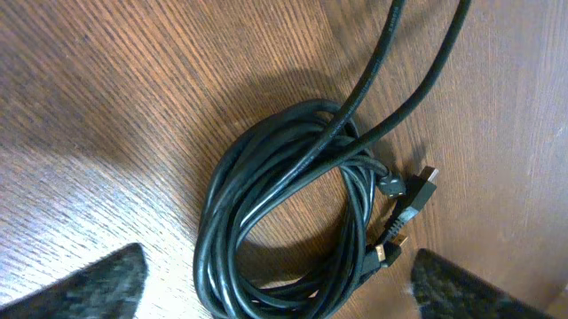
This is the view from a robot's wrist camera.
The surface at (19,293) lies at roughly 4.2 inches from the camera.
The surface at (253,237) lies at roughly 6.0 inches from the camera.
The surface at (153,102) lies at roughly 4.1 inches from the camera.
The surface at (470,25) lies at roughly 6.9 inches from the camera.
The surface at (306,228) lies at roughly 6.7 inches from the camera.
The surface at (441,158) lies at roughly 8.5 inches from the camera.
